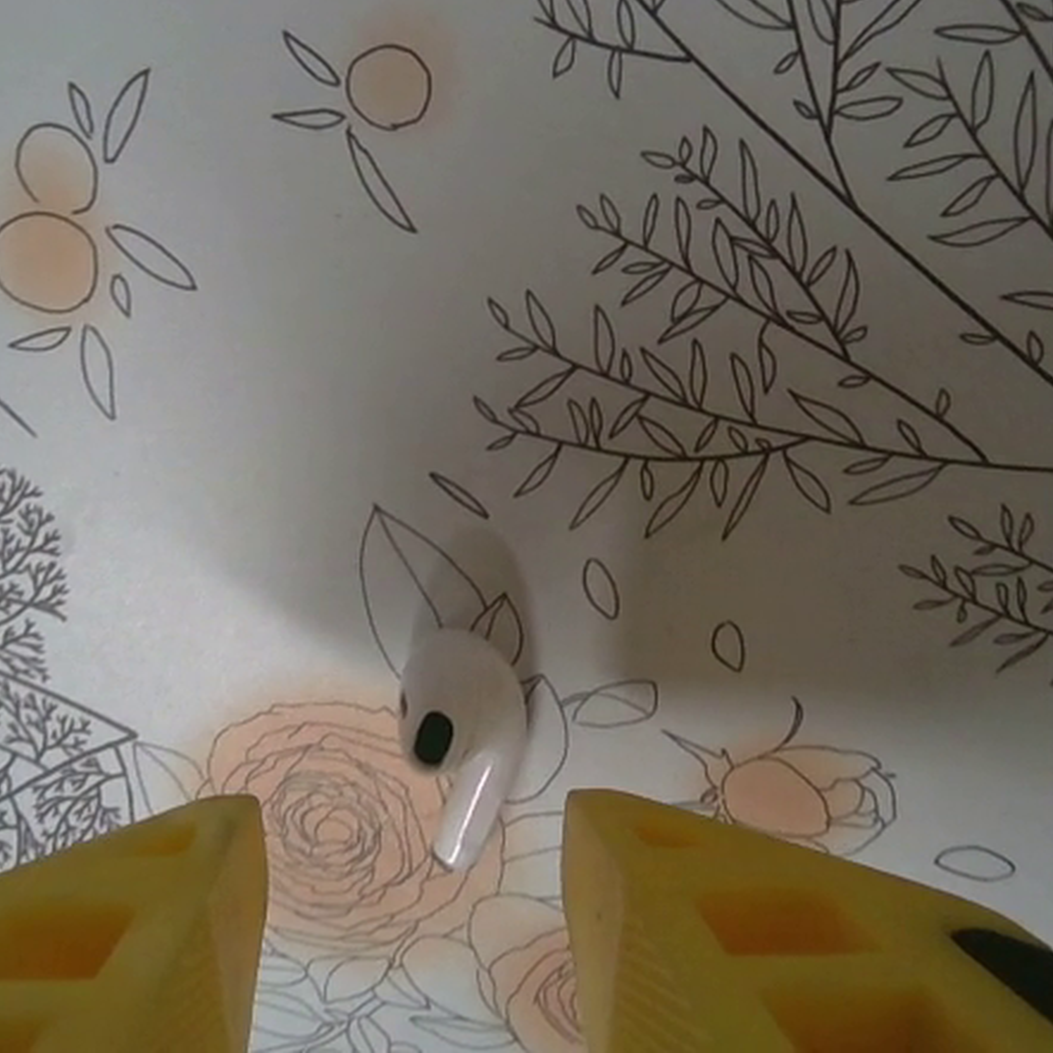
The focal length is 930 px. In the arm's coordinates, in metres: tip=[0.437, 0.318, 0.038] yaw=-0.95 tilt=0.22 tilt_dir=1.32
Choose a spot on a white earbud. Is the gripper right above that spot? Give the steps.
White earbud: pixel (460, 694)
Where the gripper would land: (430, 756)
Gap right in the picture: about 0.004 m
Gap up in the picture: about 0.011 m
Picture right, in the arm's axes = (cos(yaw), sin(yaw)) = (cos(-0.95), sin(-0.95)) = (0.582, -0.813)
Picture up, in the arm's axes = (-sin(yaw), cos(yaw)) = (0.813, 0.582)
Move = gap right * picture right + gap up * picture up = 0.004 * (0.582, -0.813) + 0.011 * (0.813, 0.582) = (0.011, 0.003) m
Goal = tip + move = (0.437, 0.318) + (0.011, 0.003) = (0.448, 0.321) m
Distance to move = sqrt(0.011^2 + 0.003^2) = 0.011 m
Lined up (within 0.02 m)? 0.011 < 0.02, so yes
